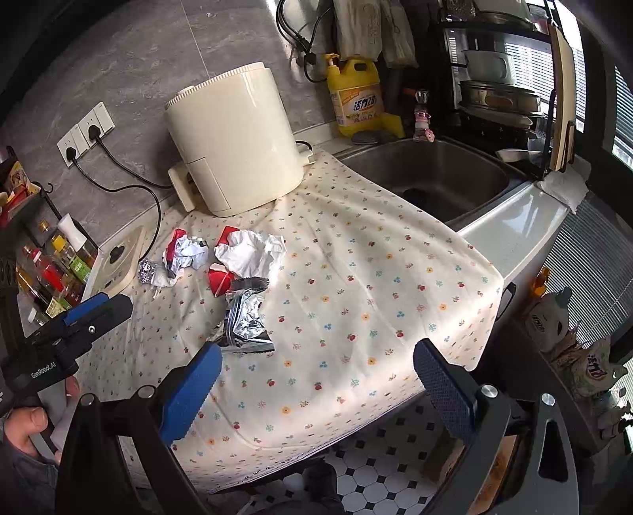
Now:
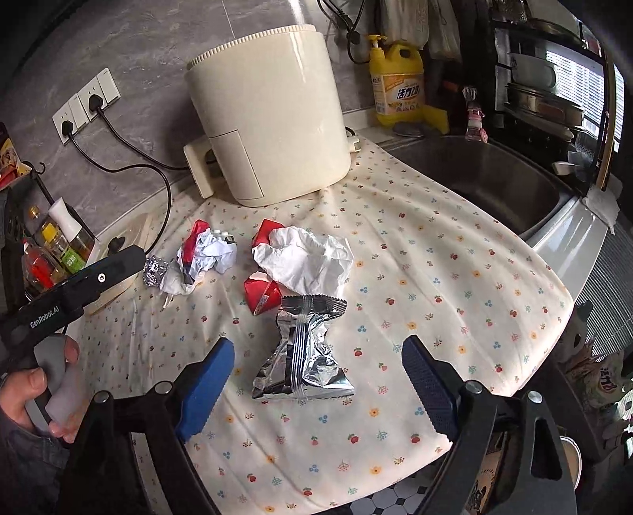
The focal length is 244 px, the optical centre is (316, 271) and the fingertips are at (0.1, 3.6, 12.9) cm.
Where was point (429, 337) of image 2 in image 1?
[338, 307]
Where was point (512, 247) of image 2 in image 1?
[433, 232]
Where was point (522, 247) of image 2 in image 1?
[443, 231]
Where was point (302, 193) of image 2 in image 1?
[261, 203]
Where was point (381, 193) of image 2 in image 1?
[323, 198]
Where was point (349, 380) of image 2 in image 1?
[271, 338]
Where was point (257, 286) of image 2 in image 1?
[217, 275]
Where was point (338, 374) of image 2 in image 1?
[262, 333]
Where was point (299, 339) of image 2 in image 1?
[234, 307]
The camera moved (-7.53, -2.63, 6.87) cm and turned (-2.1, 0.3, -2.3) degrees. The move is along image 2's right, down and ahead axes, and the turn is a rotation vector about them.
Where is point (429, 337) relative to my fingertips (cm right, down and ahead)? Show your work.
Match in image 1: (338, 307)
Lens distortion: too large to triangulate
Depth ≈ 18.5 cm
Right of the camera ≈ 9.6 cm
Down from the camera ≈ 5.5 cm
Offset = (right, down, depth) - fingertips = (9.6, 5.5, 18.5) - (0.1, 3.6, 12.9) = (9.5, 1.9, 5.6) cm
Between the fingers? no
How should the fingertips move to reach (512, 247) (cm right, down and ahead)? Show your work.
Match in image 1: (433, 232)
Lens distortion: too large to triangulate
Depth ≈ 20.7 cm
Right of the camera ≈ 22.1 cm
Down from the camera ≈ -2.7 cm
Offset = (right, down, depth) - fingertips = (22.1, -2.7, 20.7) - (0.1, 3.6, 12.9) = (22.0, -6.3, 7.8) cm
Between the fingers? no
